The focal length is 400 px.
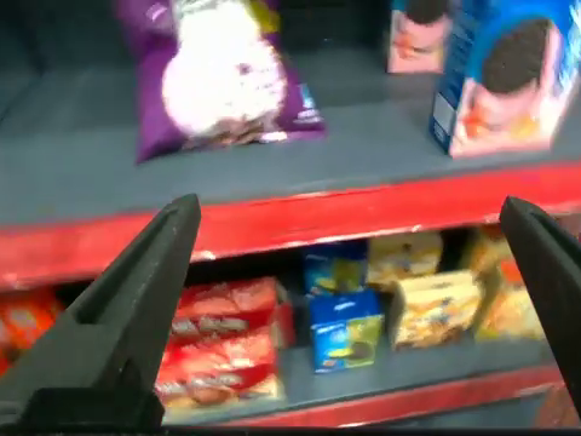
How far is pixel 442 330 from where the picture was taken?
608mm

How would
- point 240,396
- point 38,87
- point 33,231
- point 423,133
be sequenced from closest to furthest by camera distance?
point 33,231 < point 423,133 < point 38,87 < point 240,396

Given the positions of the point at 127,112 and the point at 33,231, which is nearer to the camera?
the point at 33,231

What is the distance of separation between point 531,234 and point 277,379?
1.905 feet

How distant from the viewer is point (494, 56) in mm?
271

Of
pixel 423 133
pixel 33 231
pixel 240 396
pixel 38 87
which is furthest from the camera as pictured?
pixel 240 396

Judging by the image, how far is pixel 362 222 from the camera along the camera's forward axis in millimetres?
323

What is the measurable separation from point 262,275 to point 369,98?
0.40 meters

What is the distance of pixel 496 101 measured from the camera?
29.4cm

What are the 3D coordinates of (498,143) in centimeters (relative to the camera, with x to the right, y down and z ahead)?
(17.7, -6.4, 32.1)

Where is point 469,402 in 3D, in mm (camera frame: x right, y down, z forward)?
(305, 316, 650)

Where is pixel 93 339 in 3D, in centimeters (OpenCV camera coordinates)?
(-3.5, 2.2, 7.4)

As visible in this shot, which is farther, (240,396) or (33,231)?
(240,396)

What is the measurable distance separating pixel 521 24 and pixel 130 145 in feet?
1.08

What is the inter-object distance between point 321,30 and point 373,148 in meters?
0.25

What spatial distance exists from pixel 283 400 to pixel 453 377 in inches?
10.84

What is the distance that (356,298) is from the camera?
58.1cm

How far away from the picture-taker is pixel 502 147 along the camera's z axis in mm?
324

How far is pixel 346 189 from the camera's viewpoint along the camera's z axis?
1.046 ft

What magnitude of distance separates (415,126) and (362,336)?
1.109ft

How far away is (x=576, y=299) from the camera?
80 mm

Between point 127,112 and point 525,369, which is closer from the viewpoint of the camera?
point 127,112

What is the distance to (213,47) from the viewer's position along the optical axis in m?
0.31
